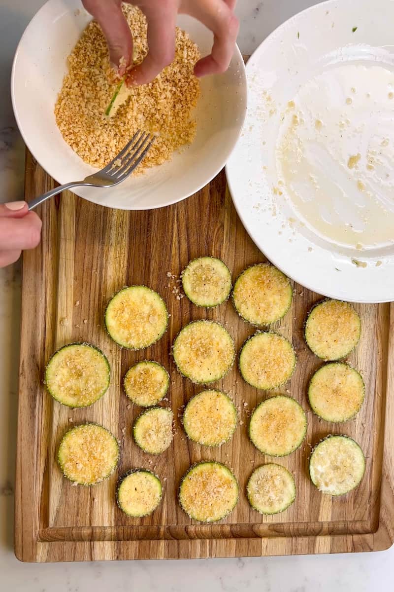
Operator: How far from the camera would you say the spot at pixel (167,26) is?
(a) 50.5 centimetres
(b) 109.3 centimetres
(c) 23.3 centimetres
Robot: a
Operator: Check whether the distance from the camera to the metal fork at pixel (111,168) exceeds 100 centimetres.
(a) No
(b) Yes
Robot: a
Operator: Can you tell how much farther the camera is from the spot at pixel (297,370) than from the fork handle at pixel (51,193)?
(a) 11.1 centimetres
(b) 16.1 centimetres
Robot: a
